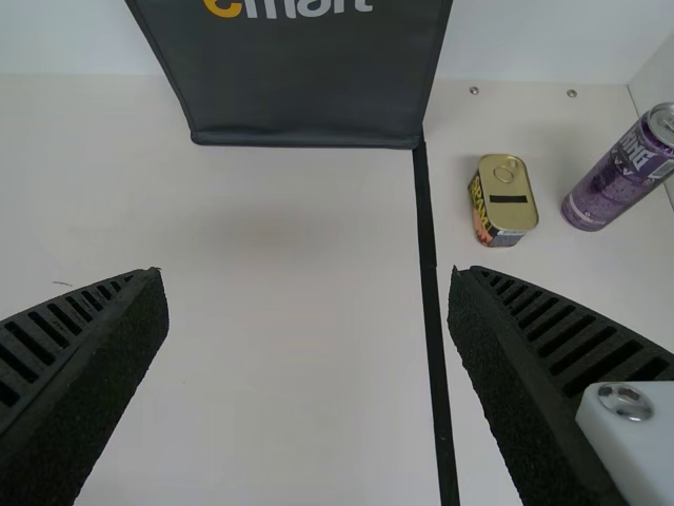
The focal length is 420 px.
Q1. Say the depth of the purple can at (621,174). (in mm) Format: JSON
A1. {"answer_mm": 410}

Q2. Please compare the spot at pixel (455,441) and the spot at pixel (419,109) and say which is nearer to the camera. Format: JSON
A2. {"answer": "spot at pixel (455,441)"}

Q3. What's the camera depth reading for the spot at pixel (231,75)? (in mm) Format: JSON
A3. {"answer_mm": 446}

Q4. depth check: the spot at pixel (539,372) vs the spot at pixel (79,40), which is farther
Format: JSON
A4. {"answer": "spot at pixel (79,40)"}

Q5. Estimate, in the real 3D scene, the distance from the spot at pixel (231,75) to the purple can at (621,174). (in mm) Format: JSON
A5. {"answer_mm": 418}

